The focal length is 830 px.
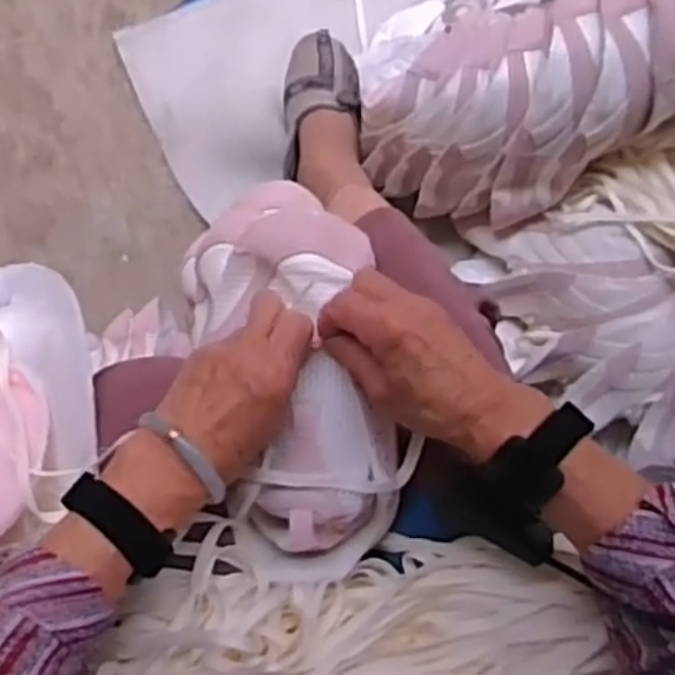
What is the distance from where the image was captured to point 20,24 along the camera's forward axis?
1050 millimetres

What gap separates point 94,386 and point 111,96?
58.5 centimetres

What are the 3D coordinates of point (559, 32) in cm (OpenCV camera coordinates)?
(20.0, -27.5, 77.4)

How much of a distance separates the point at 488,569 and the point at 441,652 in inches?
2.30

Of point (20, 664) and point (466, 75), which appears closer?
point (20, 664)

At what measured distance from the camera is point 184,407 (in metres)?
0.472

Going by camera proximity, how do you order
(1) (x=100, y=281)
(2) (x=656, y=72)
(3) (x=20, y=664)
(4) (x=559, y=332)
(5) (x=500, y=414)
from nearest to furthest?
(3) (x=20, y=664) < (5) (x=500, y=414) < (2) (x=656, y=72) < (4) (x=559, y=332) < (1) (x=100, y=281)

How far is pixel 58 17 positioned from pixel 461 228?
57.9 cm

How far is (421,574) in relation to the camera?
533 millimetres

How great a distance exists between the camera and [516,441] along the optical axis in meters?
0.452

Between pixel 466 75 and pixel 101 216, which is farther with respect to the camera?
pixel 101 216

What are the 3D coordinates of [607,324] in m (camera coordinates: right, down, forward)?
(0.261, -0.012, 0.820)

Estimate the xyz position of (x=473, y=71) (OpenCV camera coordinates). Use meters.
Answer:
(0.130, -0.256, 0.819)

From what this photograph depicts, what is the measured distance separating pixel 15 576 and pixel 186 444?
11.0 centimetres

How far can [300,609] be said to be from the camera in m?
0.514

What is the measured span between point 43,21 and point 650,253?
78.1 cm

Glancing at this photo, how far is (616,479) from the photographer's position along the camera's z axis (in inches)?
17.34

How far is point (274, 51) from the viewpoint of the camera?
103.7 cm

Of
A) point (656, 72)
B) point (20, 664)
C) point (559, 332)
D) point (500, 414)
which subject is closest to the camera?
point (20, 664)

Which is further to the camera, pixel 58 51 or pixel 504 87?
pixel 58 51

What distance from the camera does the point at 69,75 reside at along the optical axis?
103.3 centimetres

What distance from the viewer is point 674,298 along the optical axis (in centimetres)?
84.9

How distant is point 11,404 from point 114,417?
0.083 metres
